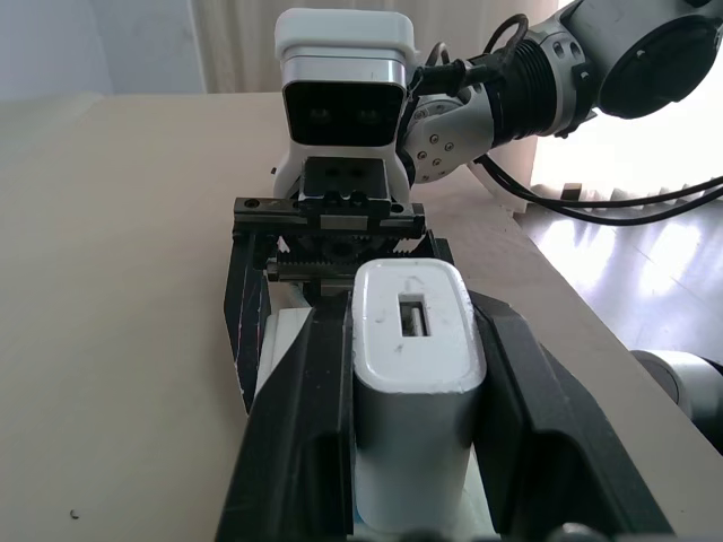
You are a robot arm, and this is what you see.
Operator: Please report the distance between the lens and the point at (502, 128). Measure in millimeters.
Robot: 264 millimeters
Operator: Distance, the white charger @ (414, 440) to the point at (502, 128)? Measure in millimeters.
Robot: 235 millimeters
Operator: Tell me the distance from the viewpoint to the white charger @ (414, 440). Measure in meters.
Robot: 0.074 meters
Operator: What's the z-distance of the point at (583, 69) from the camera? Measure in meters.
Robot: 0.248 meters
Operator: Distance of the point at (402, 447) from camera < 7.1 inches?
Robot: Yes
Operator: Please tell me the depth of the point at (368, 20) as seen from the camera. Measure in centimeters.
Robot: 14.3 centimeters
